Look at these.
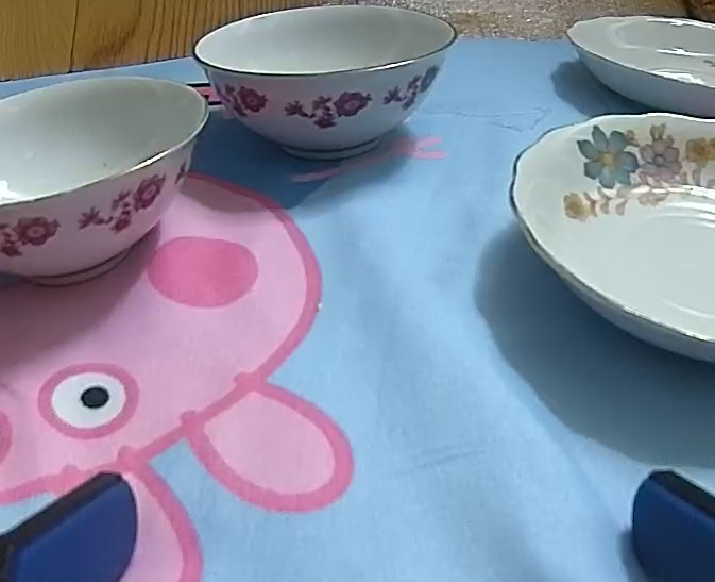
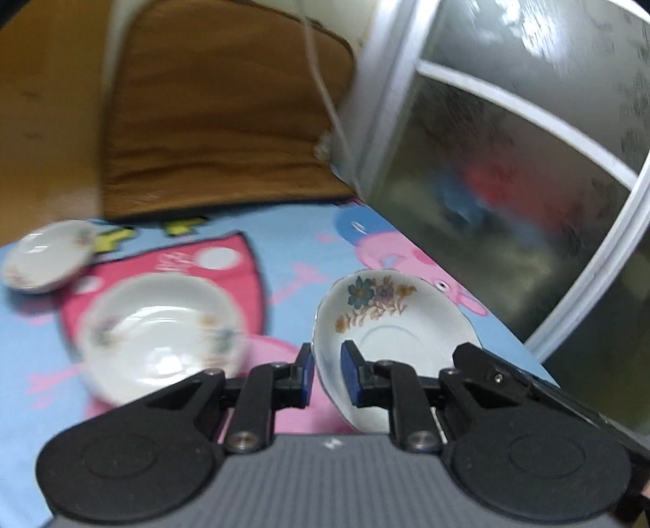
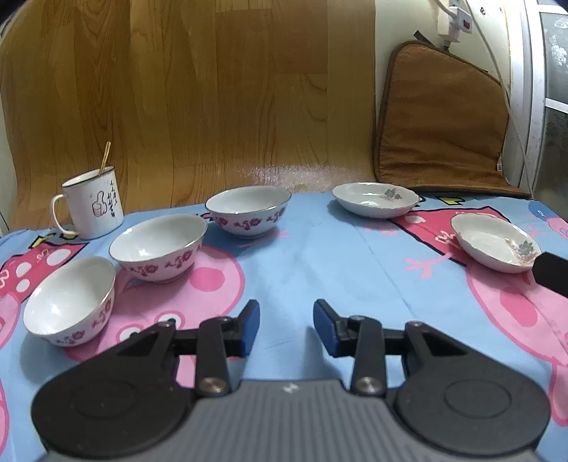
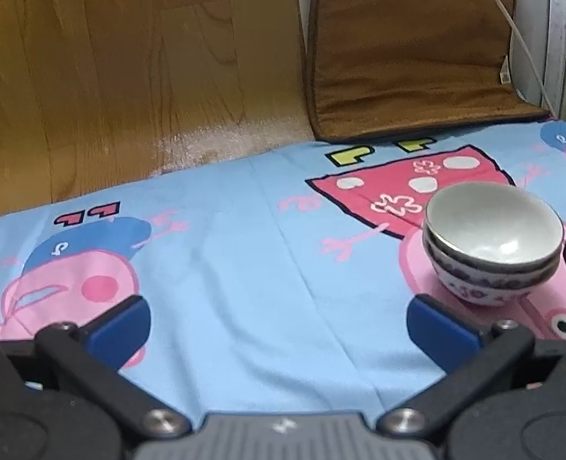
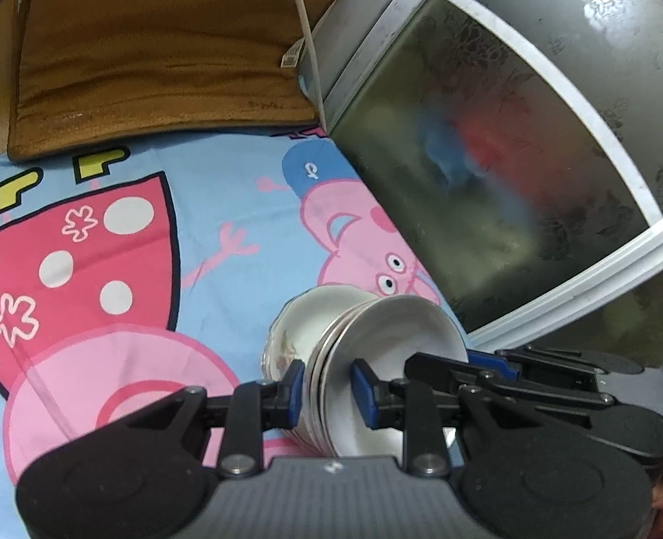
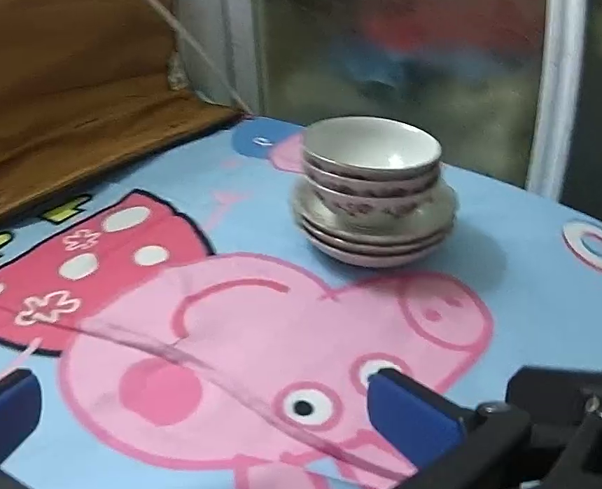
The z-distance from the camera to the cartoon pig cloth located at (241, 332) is 29.6 centimetres.
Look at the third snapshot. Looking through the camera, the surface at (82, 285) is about 17.4 centimetres away.
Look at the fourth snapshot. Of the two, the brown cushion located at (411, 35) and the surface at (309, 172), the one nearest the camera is the surface at (309, 172).
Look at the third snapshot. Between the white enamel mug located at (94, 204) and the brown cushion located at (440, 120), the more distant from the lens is the brown cushion.
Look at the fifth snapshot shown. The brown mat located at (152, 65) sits 26.5 centimetres from the camera.
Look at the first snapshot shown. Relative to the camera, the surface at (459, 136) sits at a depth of 28.3 centimetres.
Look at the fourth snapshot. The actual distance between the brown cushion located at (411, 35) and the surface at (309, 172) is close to 27.5 centimetres.
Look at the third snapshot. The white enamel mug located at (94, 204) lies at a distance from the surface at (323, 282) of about 31.2 centimetres.
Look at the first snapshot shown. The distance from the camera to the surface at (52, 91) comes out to 24.3 centimetres.
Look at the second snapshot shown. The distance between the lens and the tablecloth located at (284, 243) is 31.2 centimetres.
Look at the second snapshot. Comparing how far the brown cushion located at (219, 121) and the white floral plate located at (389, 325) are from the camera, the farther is the brown cushion.
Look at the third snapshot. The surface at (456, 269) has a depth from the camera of 21.3 centimetres.
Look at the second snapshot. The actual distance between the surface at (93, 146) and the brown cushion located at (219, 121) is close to 18.0 centimetres.
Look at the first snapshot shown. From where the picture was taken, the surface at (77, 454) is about 16.4 centimetres away.
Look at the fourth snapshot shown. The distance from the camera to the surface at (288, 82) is 52.8 centimetres.
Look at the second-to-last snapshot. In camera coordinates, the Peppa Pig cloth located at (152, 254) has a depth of 20.3 centimetres.
